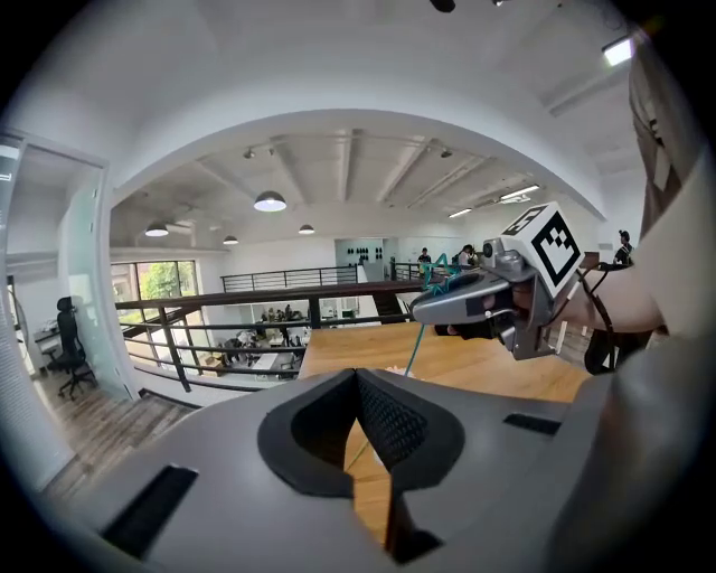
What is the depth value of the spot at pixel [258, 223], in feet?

17.8 feet from the camera.

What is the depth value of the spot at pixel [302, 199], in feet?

16.5 feet from the camera.

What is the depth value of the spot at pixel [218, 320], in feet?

16.9 feet from the camera.

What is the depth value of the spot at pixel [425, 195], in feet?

15.8 feet from the camera.

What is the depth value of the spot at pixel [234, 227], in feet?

17.2 feet from the camera.

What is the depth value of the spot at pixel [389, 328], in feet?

2.9 feet from the camera.

